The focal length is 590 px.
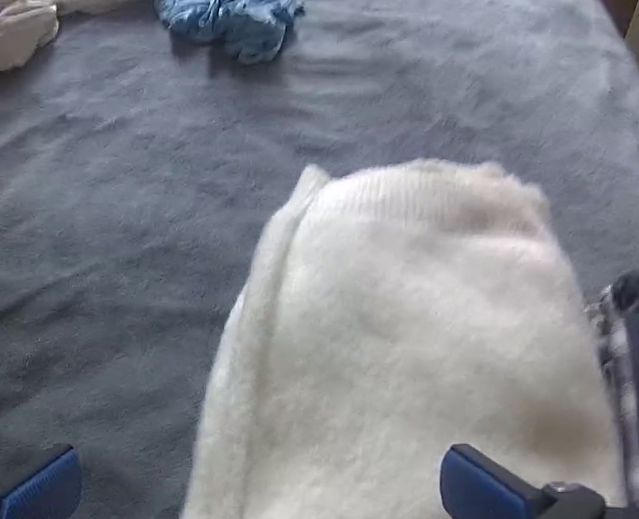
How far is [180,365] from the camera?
1.462 ft

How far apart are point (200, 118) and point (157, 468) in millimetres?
388

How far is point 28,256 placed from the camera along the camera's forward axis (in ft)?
1.664

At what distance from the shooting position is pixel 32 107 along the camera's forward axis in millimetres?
646

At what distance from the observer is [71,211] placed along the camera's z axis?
0.543 meters

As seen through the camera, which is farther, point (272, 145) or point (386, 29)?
point (386, 29)

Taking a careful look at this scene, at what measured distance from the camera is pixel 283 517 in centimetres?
24.3

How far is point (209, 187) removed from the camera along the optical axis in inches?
22.22

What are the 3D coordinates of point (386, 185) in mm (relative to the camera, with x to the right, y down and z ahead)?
(44, -49, 387)

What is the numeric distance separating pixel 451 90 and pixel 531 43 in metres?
0.213

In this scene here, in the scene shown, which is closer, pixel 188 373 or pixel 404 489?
pixel 404 489

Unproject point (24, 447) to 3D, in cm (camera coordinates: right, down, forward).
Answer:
(-22.5, 14.2, 39.6)

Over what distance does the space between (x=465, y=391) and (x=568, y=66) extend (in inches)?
25.01

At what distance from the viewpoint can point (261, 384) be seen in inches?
11.16

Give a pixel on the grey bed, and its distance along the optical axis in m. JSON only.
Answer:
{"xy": [19, 215], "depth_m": 0.538}

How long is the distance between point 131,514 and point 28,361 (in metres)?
0.163

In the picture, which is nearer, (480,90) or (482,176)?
(482,176)

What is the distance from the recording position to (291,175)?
57.9cm

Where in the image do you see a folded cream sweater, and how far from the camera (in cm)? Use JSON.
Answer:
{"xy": [399, 342], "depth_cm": 30.9}

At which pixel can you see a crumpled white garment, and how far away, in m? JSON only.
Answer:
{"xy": [19, 8], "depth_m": 0.701}
